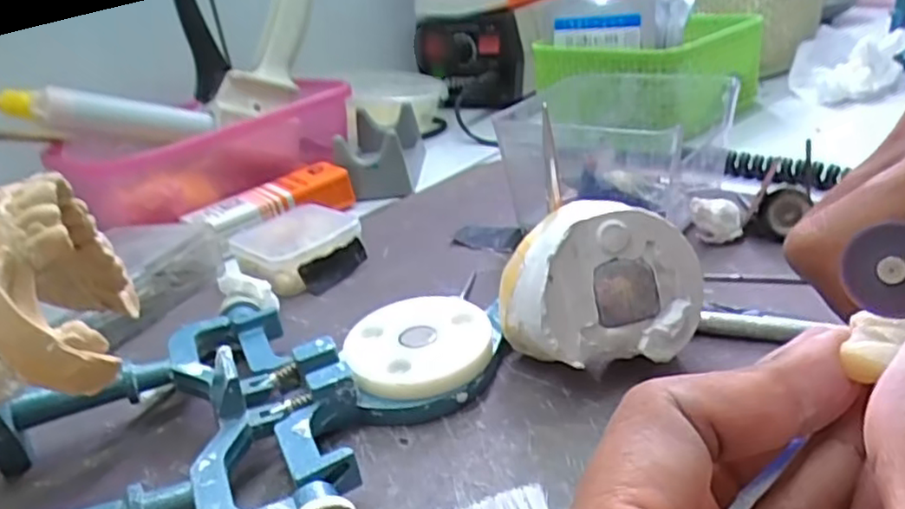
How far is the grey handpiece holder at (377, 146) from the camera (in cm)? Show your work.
Endpoints: (362, 109), (362, 201)
Actual span ~ 6.5 cm
Span in pixels = 201 - 109 = 92 px
Focal length ~ 660 px
Distance from the camera = focal length * actual span / span in pixels = 660 * 6.5 / 92 = 46.6 cm
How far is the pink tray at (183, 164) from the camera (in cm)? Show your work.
Endpoints: (46, 168), (351, 88)
Actual span ~ 20.7 cm
Span in pixels = sqrt((351 - 46)**2 + (168 - 88)**2) = 315 px
Distance from the camera = focal length * actual span / span in pixels = 660 * 20.7 / 315 = 43.4 cm
